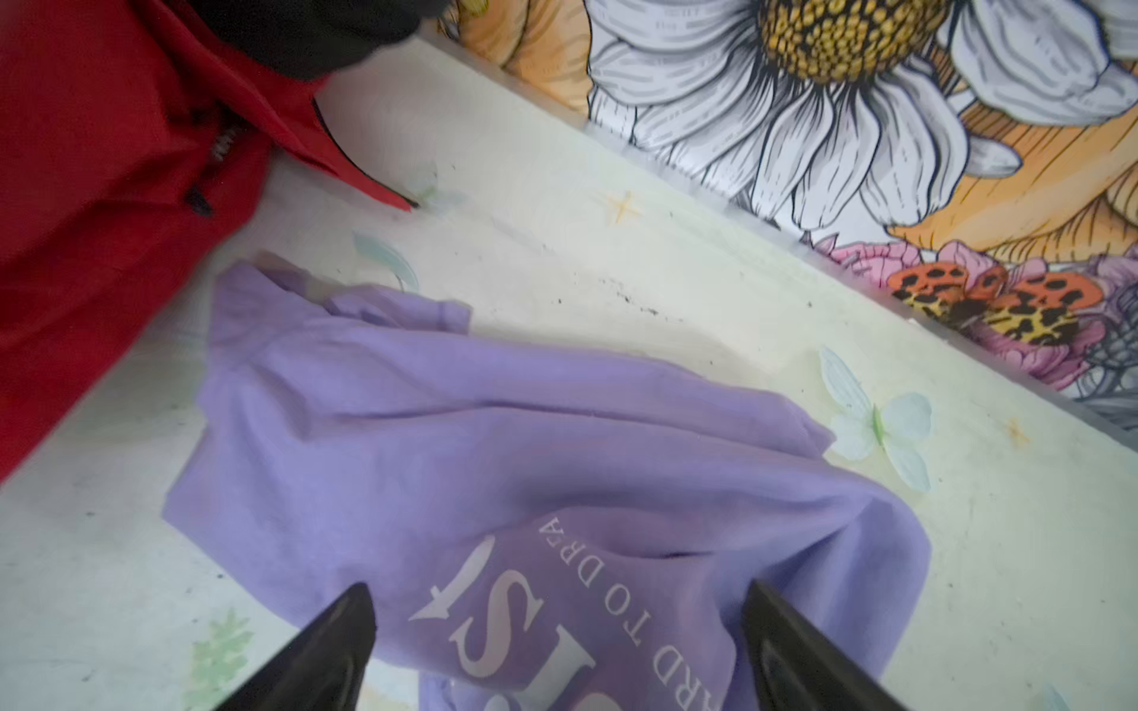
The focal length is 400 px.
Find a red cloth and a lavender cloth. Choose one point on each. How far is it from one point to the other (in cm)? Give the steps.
Red cloth: at (120, 80), depth ≈ 12.3 cm
Lavender cloth: at (338, 460), depth ≈ 18.0 cm
Difference across the image ≈ 12.6 cm
Depth difference = 18.0 - 12.3 = 5.7 cm
Distance = sqrt(difference across the image^2 + depth difference^2) = sqrt(12.6^2 + 5.7^2) = 13.8 cm
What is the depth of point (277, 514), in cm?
17.5
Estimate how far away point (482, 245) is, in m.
0.278
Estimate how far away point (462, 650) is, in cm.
14.4
